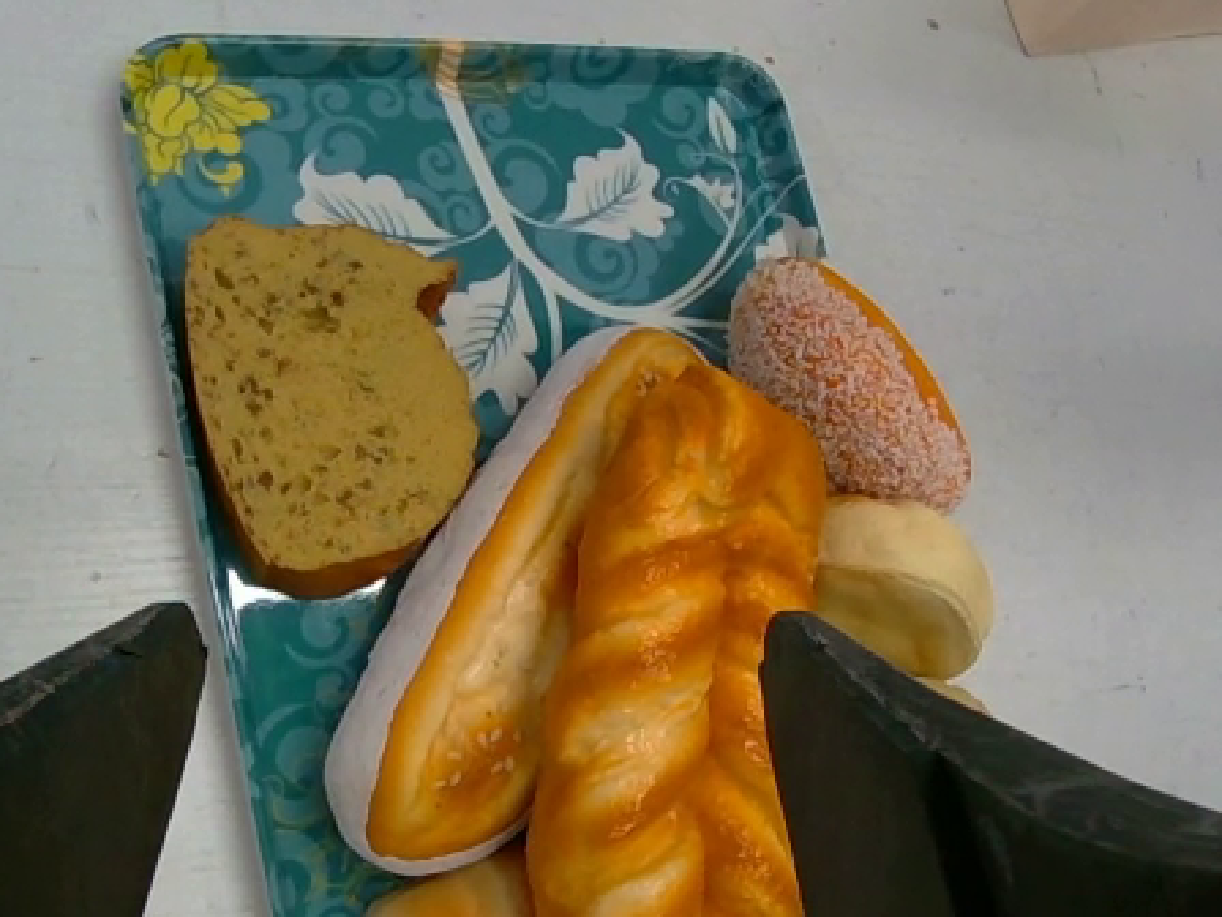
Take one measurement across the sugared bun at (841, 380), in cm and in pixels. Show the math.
Actual size ~ 11.2 cm
Endpoints: (748, 276), (952, 503)
Apparent size = sqrt((952 - 748)**2 + (503 - 276)**2) = 305 px
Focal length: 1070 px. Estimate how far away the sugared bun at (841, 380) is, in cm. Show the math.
Depth = focal length * actual size / apparent size = 1070 * 11.2 / 305 = 39.3 cm
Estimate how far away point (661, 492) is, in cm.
30.4
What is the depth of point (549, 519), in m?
0.328
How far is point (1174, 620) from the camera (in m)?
0.504
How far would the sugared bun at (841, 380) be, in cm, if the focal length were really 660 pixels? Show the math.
Depth = focal length * actual size / apparent size = 660 * 11.2 / 305 = 24.2 cm
